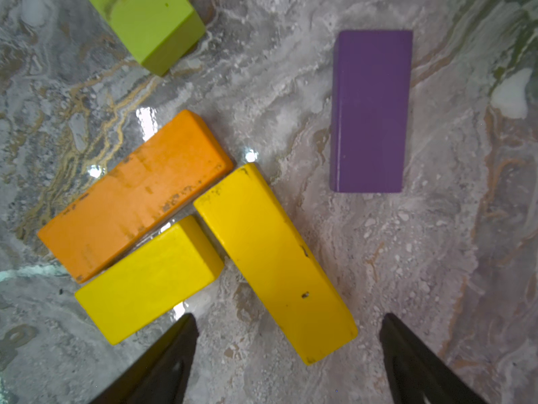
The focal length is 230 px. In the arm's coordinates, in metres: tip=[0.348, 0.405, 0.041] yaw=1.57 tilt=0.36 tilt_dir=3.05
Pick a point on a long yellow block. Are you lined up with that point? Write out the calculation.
Long yellow block: pixel (273, 262)
Going straight down, the gripper lands at: (286, 312)
Gap right in the picture ≈ -0.006 m
Gap up in the picture ≈ 0.023 m
Picture right, in the arm's axes = (cos(yaw), sin(yaw)) = (cos(1.57), sin(1.57)) = (0.001, 1.000)
Picture up, in the arm's axes = (-sin(yaw), cos(yaw)) = (-1.000, 0.001)
Move = gap right · picture right + gap up · picture up = -0.006 · (0.001, 1.000) + 0.023 · (-1.000, 0.001) = (-0.023, -0.006) m
Target = tip + move = (0.348, 0.405) + (-0.023, -0.006) = (0.325, 0.399) m
Length of the move = √((-0.023)² + (-0.006)²) = 0.024 m
Lined up (within 0.02 m)? 0.024 ≥ 0.02, so no
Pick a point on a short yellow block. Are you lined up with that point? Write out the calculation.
Short yellow block: pixel (148, 279)
Going straight down, the gripper lands at: (286, 312)
Gap right in the picture ≈ -0.063 m
Gap up in the picture ≈ 0.014 m
Picture right, in the arm's axes = (cos(yaw), sin(yaw)) = (cos(1.57), sin(1.57)) = (0.001, 1.000)
Picture up, in the arm's axes = (-sin(yaw), cos(yaw)) = (-1.000, 0.001)
Move = gap right · picture right + gap up · picture up = -0.063 · (0.001, 1.000) + 0.014 · (-1.000, 0.001) = (-0.014, -0.063) m
Target = tip + move = (0.348, 0.405) + (-0.014, -0.063) = (0.334, 0.342) m
Length of the move = √((-0.014)² + (-0.063)²) = 0.065 m
Lined up (within 0.02 m)? 0.065 ≥ 0.02, so no
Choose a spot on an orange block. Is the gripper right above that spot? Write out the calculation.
Orange block: pixel (134, 196)
Going straight down, the gripper lands at: (286, 312)
Gap right in the picture ≈ -0.066 m
Gap up in the picture ≈ 0.050 m
Picture right, in the arm's axes = (cos(yaw), sin(yaw)) = (cos(1.57), sin(1.57)) = (0.001, 1.000)
Picture up, in the arm's axes = (-sin(yaw), cos(yaw)) = (-1.000, 0.001)
Move = gap right · picture right + gap up · picture up = -0.066 · (0.001, 1.000) + 0.050 · (-1.000, 0.001) = (-0.050, -0.066) m
Target = tip + move = (0.348, 0.405) + (-0.050, -0.066) = (0.298, 0.339) m
Length of the move = √((-0.050)² + (-0.066)²) = 0.083 m
Lined up (within 0.02 m)? 0.083 ≥ 0.02, so no
